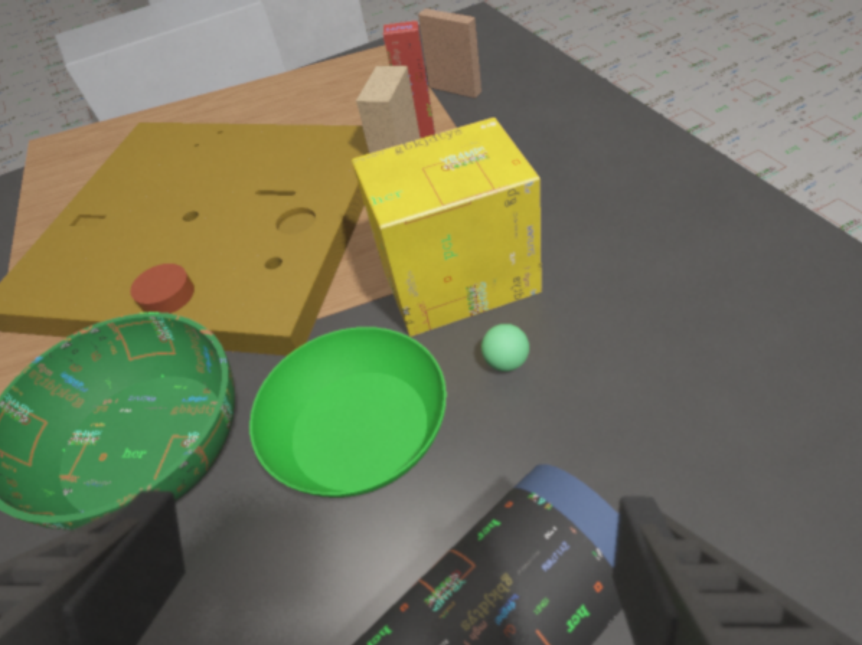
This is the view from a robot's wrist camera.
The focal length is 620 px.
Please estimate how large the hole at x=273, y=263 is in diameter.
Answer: 0.012 m
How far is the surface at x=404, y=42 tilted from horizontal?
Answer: 90 degrees
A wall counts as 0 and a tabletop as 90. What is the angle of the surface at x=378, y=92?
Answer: 89 degrees
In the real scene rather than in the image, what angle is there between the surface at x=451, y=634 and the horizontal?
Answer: 1 degree
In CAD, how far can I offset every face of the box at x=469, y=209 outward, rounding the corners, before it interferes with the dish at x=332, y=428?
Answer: 0.020 m
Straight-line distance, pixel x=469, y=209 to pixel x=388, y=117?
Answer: 0.145 m
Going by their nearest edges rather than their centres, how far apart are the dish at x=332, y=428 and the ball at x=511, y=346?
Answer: 0.031 m
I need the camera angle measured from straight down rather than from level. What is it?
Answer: 42 degrees
